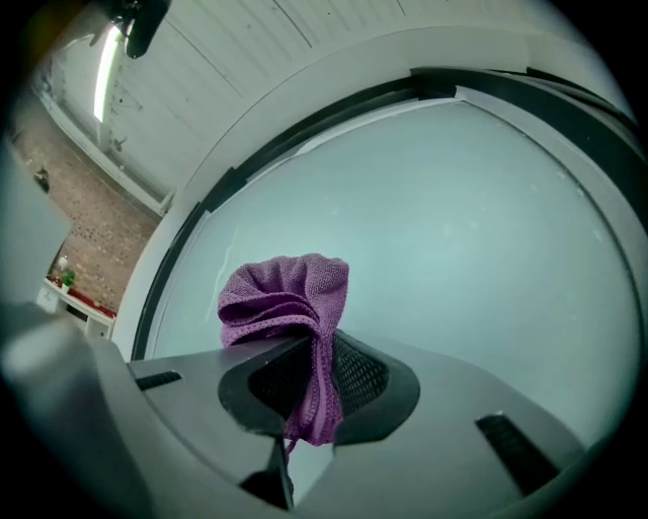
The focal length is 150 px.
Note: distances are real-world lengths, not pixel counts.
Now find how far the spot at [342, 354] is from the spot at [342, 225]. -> It's about 18.5 centimetres.
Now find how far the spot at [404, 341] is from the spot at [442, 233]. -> It's about 12.6 centimetres.
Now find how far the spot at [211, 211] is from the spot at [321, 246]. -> It's about 123.4 centimetres.
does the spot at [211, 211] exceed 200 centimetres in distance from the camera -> No.
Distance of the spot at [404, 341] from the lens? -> Looks like 12.4 centimetres.
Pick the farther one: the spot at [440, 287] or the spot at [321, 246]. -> The spot at [321, 246] is further.
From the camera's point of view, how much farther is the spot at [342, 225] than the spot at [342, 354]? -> My estimate is 14.7 centimetres.
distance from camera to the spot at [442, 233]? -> Estimated at 15.0 centimetres.
